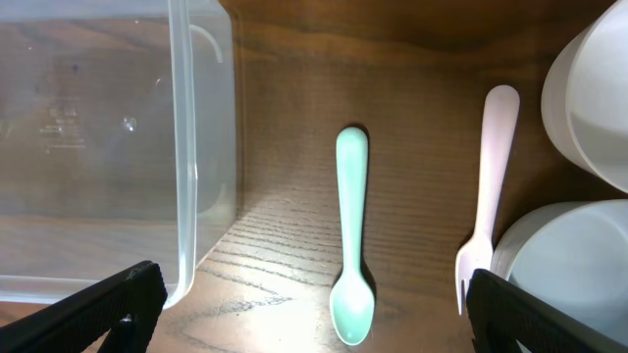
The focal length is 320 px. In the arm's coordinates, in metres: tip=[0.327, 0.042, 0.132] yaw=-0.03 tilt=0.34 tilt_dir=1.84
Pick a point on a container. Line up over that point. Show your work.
Container: at (119, 108)
Going straight down, the gripper lands at: (332, 202)
Gap right in the picture ≈ -0.167 m
Gap up in the picture ≈ 0.070 m
Picture right, in the arm's axes = (cos(yaw), sin(yaw)) = (cos(-0.03), sin(-0.03)) = (1.000, -0.030)
Picture up, in the arm's axes = (-sin(yaw), cos(yaw)) = (0.030, 1.000)
Move = gap right · picture right + gap up · picture up = -0.167 · (1.000, -0.030) + 0.070 · (0.030, 1.000) = (-0.165, 0.075) m
Target = tip + move = (0.327, 0.042) + (-0.165, 0.075) = (0.162, 0.117) m
Distance to move = √((-0.165)² + 0.075²) = 0.181 m
Lined up before moving (within 0.02 m)? 0.181 ≥ 0.02, so no
